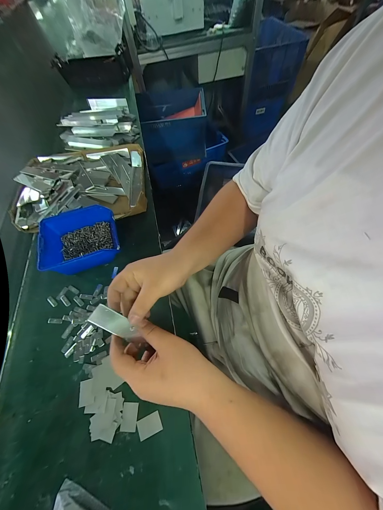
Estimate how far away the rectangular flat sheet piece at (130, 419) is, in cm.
25.5
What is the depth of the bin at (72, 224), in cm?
35.5
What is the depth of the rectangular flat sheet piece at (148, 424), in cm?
25.0
